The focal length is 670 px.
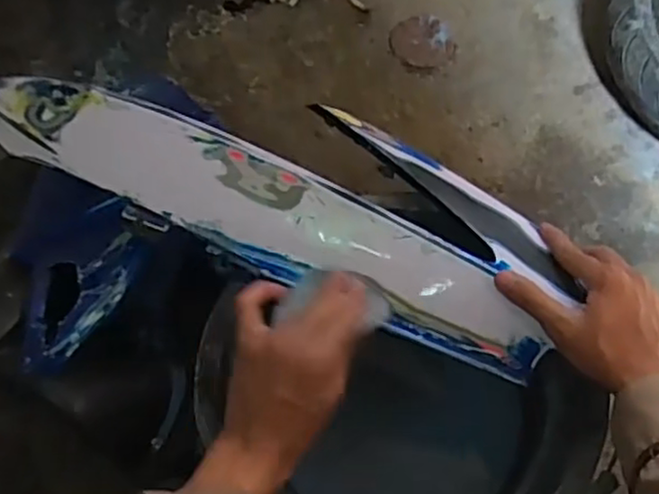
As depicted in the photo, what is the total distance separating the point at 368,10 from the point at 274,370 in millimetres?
756

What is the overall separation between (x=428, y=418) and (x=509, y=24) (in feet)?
2.064

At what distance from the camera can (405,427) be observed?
79.5 centimetres

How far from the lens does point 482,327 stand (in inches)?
20.39

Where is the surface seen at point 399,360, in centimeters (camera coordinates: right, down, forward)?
(8.7, 14.1, 81.5)

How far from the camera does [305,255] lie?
0.550 metres

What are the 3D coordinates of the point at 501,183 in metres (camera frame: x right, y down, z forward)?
(0.235, -0.086, 0.906)

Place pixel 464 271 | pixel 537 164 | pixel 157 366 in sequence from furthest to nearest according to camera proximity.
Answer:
pixel 537 164 → pixel 157 366 → pixel 464 271

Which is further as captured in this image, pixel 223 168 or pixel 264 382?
pixel 223 168

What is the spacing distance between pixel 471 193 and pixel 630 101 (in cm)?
51.0

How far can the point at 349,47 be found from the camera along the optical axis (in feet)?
3.348

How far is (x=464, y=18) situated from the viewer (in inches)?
41.73

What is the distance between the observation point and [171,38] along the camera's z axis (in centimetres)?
105.9

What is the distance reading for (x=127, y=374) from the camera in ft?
2.314

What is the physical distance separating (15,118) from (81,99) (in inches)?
3.12

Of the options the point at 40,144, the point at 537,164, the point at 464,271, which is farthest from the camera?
the point at 537,164

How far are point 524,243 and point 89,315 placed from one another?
15.55 inches

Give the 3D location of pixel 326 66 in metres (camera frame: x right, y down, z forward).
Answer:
(-0.001, -0.257, 1.000)

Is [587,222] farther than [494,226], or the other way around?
[587,222]

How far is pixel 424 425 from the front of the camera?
79.5 centimetres

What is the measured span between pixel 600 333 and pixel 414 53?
0.638m

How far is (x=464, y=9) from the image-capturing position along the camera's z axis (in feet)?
3.507

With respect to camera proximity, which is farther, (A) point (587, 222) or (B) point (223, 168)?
(A) point (587, 222)
